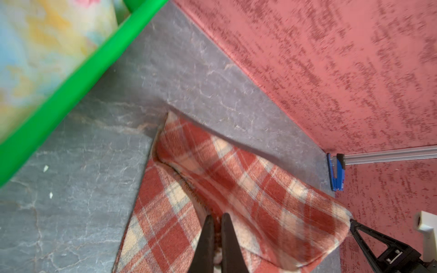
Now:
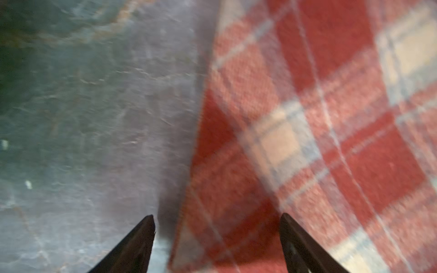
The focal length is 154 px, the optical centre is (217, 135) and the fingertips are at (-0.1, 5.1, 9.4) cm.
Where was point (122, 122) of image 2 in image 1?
[123, 172]
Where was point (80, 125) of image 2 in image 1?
[100, 168]
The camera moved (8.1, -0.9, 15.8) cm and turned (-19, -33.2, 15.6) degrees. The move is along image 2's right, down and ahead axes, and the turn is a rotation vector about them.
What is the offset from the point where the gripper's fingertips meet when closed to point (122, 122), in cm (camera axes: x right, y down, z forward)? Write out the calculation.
Match in image 1: (123, 172)
Lens distortion: small
Corrected for the turn = (123, 172) rotated by (19, 33.2, -15.6) degrees = (227, 127)
Shift in x = 227 - 122 = 105 px
Pixels from centre = 227 - 217 = 10 px
Depth = (focal length × move right - pixels from centre × move ahead) / shift = (154 × 8.1 - 10 × 15.8) / 105 = (1247.4 - 158) / 105 = 1089.4 / 105 = 10.4 cm
Right of the camera = (x - centre x) × depth / focal length = (122 - 217) × 10.4 / 154 = -6.4 cm
Down from the camera = (y - centre y) × depth / focal length = (122 - 135) × 10.4 / 154 = -0.9 cm
Offset = (right, down, depth) - fingertips = (-6.4, -0.9, 10.4) - (-0.1, 5.1, 9.4) = (-6.3, -6.0, 1.0) cm
Between the fingers? no
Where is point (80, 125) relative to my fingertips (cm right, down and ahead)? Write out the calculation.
Match in image 1: (100, 168)
Lens distortion: small
Corrected for the turn = (100, 168) rotated by (19, 33.2, -15.6) degrees = (211, 127)
Shift in x = 211 - 80 = 131 px
Pixels from centre = 211 - 217 = -6 px
Depth = (focal length × move right - pixels from centre × move ahead) / shift = (154 × 8.1 - (-6) × 15.8) / 131 = (1247.4 - (-94.8)) / 131 = 1342.2 / 131 = 10.2 cm
Right of the camera = (x - centre x) × depth / focal length = (80 - 217) × 10.2 / 154 = -9.1 cm
Down from the camera = (y - centre y) × depth / focal length = (125 - 135) × 10.2 / 154 = -0.7 cm
Offset = (right, down, depth) - fingertips = (-9.1, -0.7, 10.2) - (-0.1, 5.1, 9.4) = (-9.0, -5.8, 0.8) cm
Between the fingers? no
